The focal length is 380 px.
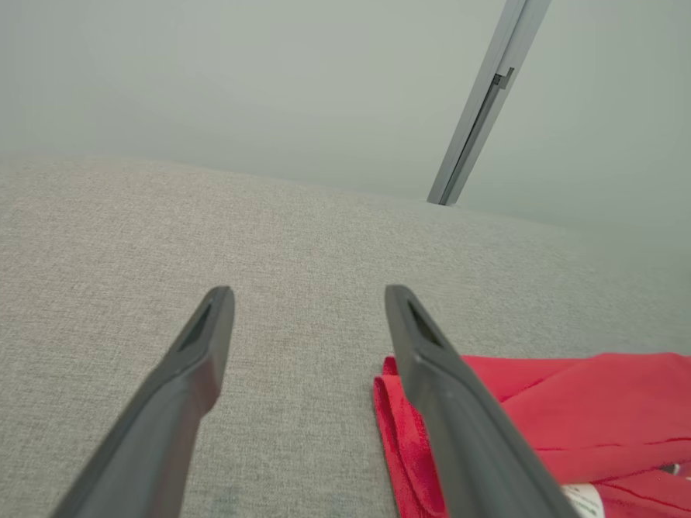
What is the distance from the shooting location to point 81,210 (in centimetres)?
30.0

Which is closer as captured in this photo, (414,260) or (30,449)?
(30,449)

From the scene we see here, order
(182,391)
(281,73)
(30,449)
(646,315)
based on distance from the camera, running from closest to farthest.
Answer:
(182,391), (30,449), (646,315), (281,73)

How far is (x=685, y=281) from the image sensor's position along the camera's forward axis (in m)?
0.450

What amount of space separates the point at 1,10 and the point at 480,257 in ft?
2.509

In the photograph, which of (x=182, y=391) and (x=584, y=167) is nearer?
(x=182, y=391)

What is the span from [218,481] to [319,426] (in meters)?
0.055

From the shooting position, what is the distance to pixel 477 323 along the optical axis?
285 millimetres

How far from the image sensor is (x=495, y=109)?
2.327 ft

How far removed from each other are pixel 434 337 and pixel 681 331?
1.266ft

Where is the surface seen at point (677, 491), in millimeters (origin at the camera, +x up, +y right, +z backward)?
(-125, 179, -201)

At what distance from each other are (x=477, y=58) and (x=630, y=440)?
2.035ft

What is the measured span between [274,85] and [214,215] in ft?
1.309

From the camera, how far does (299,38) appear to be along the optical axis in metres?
0.603

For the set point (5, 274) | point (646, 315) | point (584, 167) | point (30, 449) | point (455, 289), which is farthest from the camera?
point (584, 167)

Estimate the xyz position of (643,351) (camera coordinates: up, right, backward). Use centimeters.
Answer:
(-7.4, 23.7, -30.7)

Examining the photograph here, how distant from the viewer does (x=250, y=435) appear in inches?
7.14

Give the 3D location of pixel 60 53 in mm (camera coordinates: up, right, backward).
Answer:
(329, -453, -569)

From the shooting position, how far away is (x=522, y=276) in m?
0.357

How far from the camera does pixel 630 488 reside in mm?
199

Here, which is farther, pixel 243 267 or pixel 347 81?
pixel 347 81

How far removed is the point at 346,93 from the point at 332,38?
87 mm

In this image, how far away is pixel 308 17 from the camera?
0.587 meters
